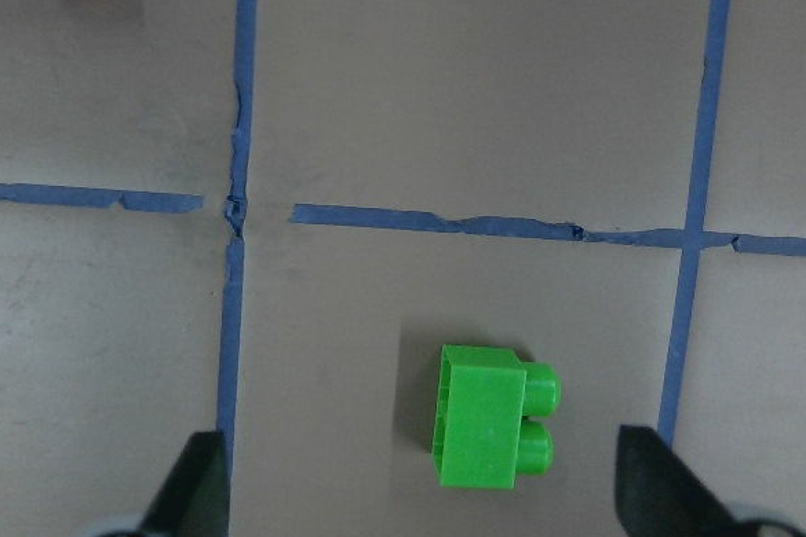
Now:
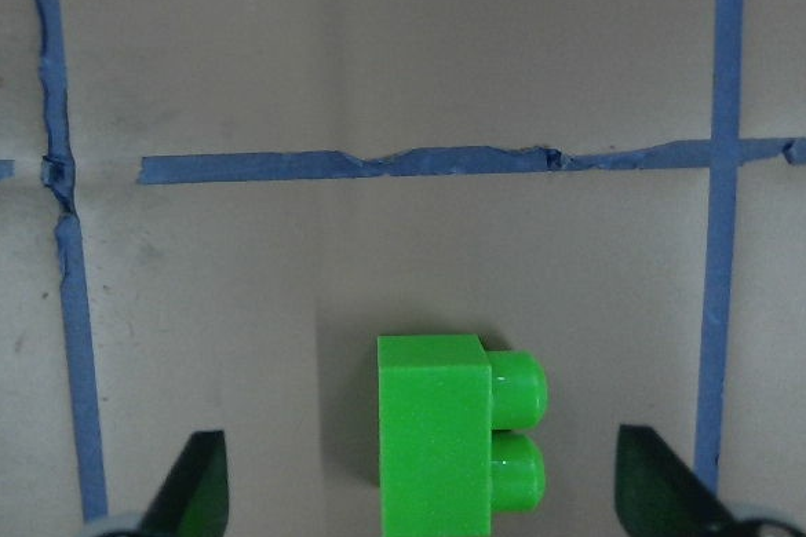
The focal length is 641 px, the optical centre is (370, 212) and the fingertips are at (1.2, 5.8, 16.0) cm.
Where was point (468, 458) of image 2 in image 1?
[504, 433]
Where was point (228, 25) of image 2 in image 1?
[367, 120]
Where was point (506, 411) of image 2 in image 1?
[530, 403]
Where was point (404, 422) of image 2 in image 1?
[463, 404]
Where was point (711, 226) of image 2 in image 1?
[679, 289]
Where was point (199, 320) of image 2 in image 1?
[318, 321]
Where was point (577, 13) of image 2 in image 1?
[603, 136]
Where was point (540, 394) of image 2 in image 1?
[556, 394]
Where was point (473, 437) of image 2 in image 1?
[509, 419]
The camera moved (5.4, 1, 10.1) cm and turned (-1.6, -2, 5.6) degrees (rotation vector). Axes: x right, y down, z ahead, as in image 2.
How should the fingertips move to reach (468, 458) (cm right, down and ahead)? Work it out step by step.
Same point in image 1: (504, 433)
Lens distortion: small
Without the rotation = (504, 433) rotated by (1.6, 2, -5.6) degrees = (546, 400)
Disparity in x = 546 - 468 = 78 px
Pixels from centre = 546 - 370 = 176 px
Depth = (focal length × move right - pixels from centre × move ahead) / disparity = (641 × 5.4 - 176 × 10.1) / 78 = (3461.4 - 1777.6) / 78 = 1683.8 / 78 = 21.6 cm
Right of the camera = (x - centre x) × depth / focal length = (468 - 370) × 21.6 / 641 = 3.3 cm
Down from the camera = (y - centre y) × depth / focal length = (458 - 212) × 21.6 / 641 = 8.3 cm
Offset = (right, down, depth) - fingertips = (3.3, 8.3, 21.6) - (1.2, 5.8, 16.0) = (2.1, 2.5, 5.6) cm
Would the fingertips close on that exact spot? no
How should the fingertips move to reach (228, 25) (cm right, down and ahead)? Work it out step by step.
Same point in image 1: (367, 120)
Lens distortion: small
Without the rotation = (367, 120) rotated by (1.6, 2, -5.6) degrees = (379, 101)
Disparity in x = 379 - 228 = 151 px
Pixels from centre = 379 - 370 = 9 px
Depth = (focal length × move right - pixels from centre × move ahead) / disparity = (641 × 5.4 - 9 × 10.1) / 151 = (3461.4 - 90.9) / 151 = 3370.5 / 151 = 22.3 cm
Right of the camera = (x - centre x) × depth / focal length = (228 - 370) × 22.3 / 641 = -4.9 cm
Down from the camera = (y - centre y) × depth / focal length = (25 - 212) × 22.3 / 641 = -6.5 cm
Offset = (right, down, depth) - fingertips = (-4.9, -6.5, 22.3) - (1.2, 5.8, 16.0) = (-6.1, -12.3, 6.3) cm
Would the fingertips close on that exact spot? no
